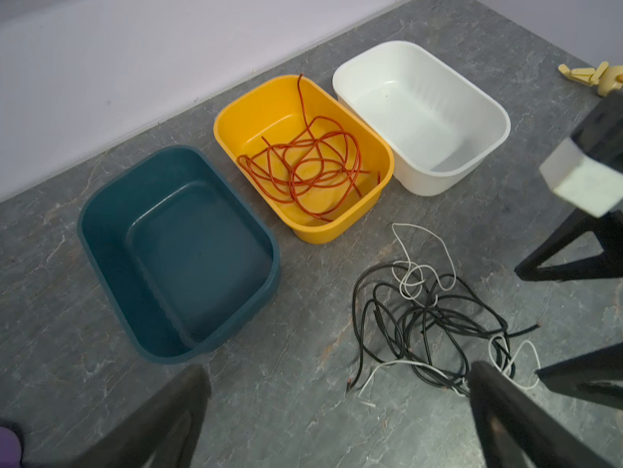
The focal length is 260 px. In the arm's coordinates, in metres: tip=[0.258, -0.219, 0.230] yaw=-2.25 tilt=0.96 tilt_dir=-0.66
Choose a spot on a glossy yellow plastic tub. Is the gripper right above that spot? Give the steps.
Glossy yellow plastic tub: pixel (334, 229)
Where the gripper would land: (337, 383)
Offset right in the image ≈ 0.000 m
Offset up in the image ≈ 0.151 m
Image right, in the arm's axes = (cos(yaw), sin(yaw)) = (cos(-2.25), sin(-2.25)) = (-0.628, -0.778)
Image up, in the arm's axes = (-sin(yaw), cos(yaw)) = (0.778, -0.628)
Move = offset right × image right + offset up × image up = 0.000 × (-0.628, -0.778) + 0.151 × (0.778, -0.628) = (0.117, -0.095) m
Goal = tip + move = (0.258, -0.219) + (0.117, -0.095) = (0.375, -0.314) m
Distance to move = √(0.117² + (-0.095)²) = 0.151 m
Lined up (within 0.02 m)? 0.151 ≥ 0.02, so no
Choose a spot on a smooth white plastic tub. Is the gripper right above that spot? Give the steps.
Smooth white plastic tub: pixel (422, 117)
Where the gripper would land: (337, 383)
Offset right in the image ≈ 0.151 m
Offset up in the image ≈ 0.365 m
Image right, in the arm's axes = (cos(yaw), sin(yaw)) = (cos(-2.25), sin(-2.25)) = (-0.628, -0.778)
Image up, in the arm's axes = (-sin(yaw), cos(yaw)) = (0.778, -0.628)
Move = offset right × image right + offset up × image up = 0.151 × (-0.628, -0.778) + 0.365 × (0.778, -0.628) = (0.189, -0.347) m
Goal = tip + move = (0.258, -0.219) + (0.189, -0.347) = (0.447, -0.566) m
Distance to move = √(0.189² + (-0.347)²) = 0.395 m
Lined up (within 0.02 m)? 0.395 ≥ 0.02, so no
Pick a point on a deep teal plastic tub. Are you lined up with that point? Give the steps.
Deep teal plastic tub: pixel (179, 250)
Where the gripper would land: (337, 383)
Offset right in the image ≈ -0.212 m
Offset up in the image ≈ 0.150 m
Image right, in the arm's axes = (cos(yaw), sin(yaw)) = (cos(-2.25), sin(-2.25)) = (-0.628, -0.778)
Image up, in the arm's axes = (-sin(yaw), cos(yaw)) = (0.778, -0.628)
Move = offset right × image right + offset up × image up = -0.212 × (-0.628, -0.778) + 0.150 × (0.778, -0.628) = (0.250, 0.071) m
Goal = tip + move = (0.258, -0.219) + (0.250, 0.071) = (0.508, -0.148) m
Distance to move = √(0.250² + 0.071²) = 0.260 m
Lined up (within 0.02 m)? 0.260 ≥ 0.02, so no
